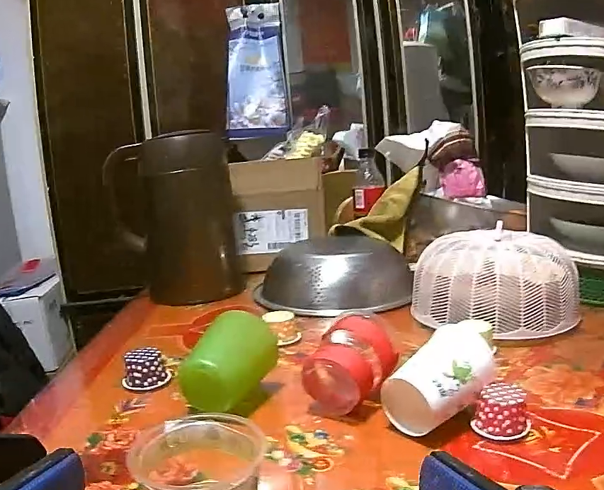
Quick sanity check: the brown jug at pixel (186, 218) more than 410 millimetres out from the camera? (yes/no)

Yes

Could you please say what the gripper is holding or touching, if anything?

The gripper does not appear to be holding anything.

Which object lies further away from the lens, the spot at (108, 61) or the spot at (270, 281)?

The spot at (108, 61)

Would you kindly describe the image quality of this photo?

Slightly soft and grainy

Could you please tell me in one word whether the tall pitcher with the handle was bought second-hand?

Unknown

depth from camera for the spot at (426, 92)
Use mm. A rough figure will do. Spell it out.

One thousand three hundred seventy millimetres

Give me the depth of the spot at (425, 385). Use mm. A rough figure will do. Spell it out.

Three hundred sixty-six millimetres

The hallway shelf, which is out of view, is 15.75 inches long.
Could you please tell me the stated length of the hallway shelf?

15.75 inches

